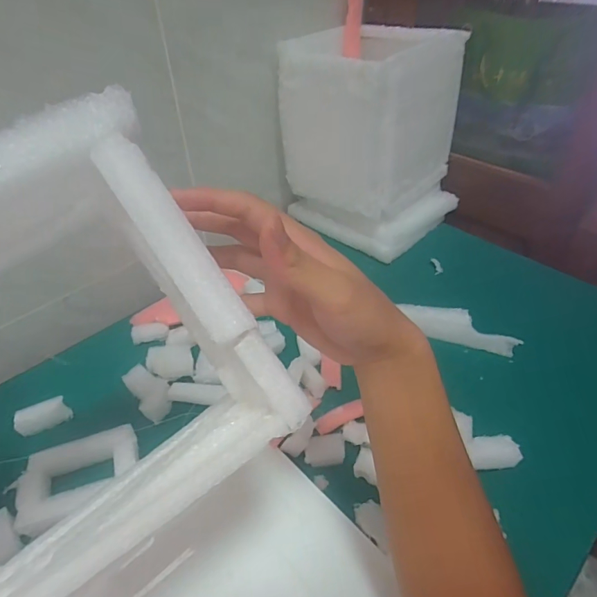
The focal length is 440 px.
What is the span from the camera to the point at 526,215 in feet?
2.59

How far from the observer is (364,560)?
390 mm

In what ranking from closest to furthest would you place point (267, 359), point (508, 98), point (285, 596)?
point (267, 359) → point (285, 596) → point (508, 98)

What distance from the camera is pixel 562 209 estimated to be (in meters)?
0.73

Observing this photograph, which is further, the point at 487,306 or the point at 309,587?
the point at 487,306

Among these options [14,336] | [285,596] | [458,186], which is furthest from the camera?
[458,186]

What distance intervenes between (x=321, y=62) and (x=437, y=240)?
13.83 inches

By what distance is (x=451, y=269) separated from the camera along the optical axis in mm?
712

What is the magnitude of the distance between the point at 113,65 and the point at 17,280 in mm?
300

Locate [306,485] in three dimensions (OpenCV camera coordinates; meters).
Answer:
(0.008, 0.188, 0.444)

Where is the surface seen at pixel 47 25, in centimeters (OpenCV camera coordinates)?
(-26.6, -28.9, 46.9)

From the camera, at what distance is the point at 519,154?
86.0 cm

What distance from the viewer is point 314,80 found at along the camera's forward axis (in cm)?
65.5

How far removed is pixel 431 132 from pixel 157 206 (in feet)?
2.05

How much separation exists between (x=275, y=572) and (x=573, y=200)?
691mm

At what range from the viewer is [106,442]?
0.47 metres

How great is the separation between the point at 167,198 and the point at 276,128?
0.62 meters

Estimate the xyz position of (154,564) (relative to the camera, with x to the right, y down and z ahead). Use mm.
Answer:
(-125, 232, 386)

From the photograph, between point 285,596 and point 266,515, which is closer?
point 285,596

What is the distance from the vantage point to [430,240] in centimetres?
78.7

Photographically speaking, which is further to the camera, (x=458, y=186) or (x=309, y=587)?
(x=458, y=186)

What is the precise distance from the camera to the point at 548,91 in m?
0.73

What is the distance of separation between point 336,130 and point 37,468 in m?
0.58
